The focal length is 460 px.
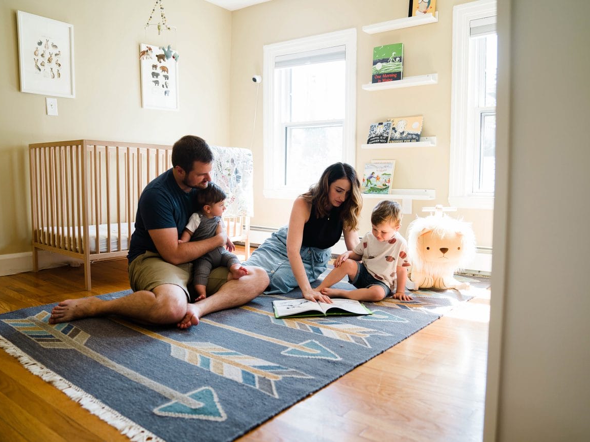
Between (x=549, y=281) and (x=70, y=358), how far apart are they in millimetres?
1413

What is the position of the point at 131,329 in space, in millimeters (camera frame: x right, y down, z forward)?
(-630, 417, 1808)

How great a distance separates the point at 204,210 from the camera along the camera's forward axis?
2.07 meters

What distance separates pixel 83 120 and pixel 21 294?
138 centimetres

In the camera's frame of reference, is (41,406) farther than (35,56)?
No

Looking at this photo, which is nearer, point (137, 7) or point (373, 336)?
point (373, 336)

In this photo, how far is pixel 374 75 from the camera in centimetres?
337

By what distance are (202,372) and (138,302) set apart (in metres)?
0.54

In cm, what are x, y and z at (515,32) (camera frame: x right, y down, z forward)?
(36, -31, 75)

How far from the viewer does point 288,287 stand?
2.41m

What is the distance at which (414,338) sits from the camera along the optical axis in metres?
1.76

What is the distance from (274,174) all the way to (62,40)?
74.4 inches

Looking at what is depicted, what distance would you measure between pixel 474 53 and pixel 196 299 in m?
2.38

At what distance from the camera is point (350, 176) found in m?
2.15

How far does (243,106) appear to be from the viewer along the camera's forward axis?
14.1ft

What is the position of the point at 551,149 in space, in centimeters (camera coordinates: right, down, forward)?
(41, -12, 73)

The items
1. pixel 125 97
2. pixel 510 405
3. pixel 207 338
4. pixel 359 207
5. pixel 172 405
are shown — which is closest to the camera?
pixel 510 405

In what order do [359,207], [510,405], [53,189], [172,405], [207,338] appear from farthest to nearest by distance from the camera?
[53,189]
[359,207]
[207,338]
[172,405]
[510,405]

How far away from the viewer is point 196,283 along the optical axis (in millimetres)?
2043

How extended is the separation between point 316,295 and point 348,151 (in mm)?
1775

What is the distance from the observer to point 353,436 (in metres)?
1.06

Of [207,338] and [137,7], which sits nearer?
[207,338]

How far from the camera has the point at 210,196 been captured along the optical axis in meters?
2.04
